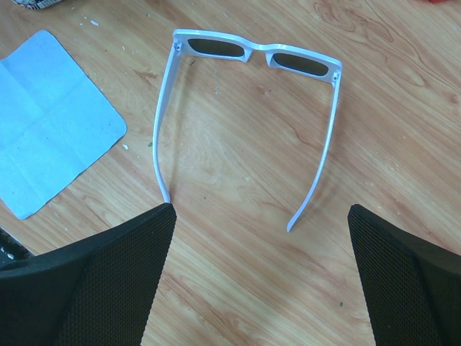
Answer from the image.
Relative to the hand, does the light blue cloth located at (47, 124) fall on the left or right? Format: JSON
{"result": "left"}

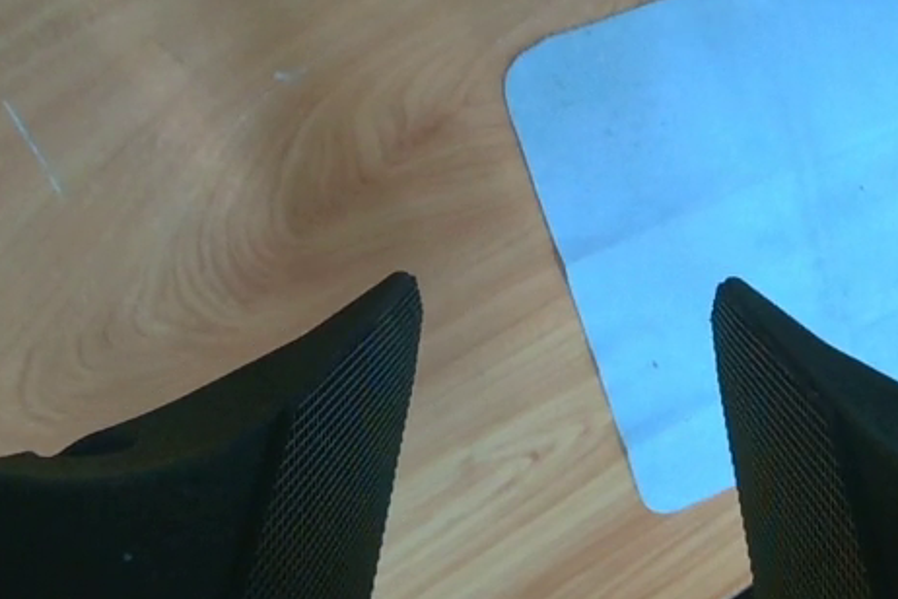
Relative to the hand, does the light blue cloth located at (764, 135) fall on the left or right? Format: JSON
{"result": "right"}

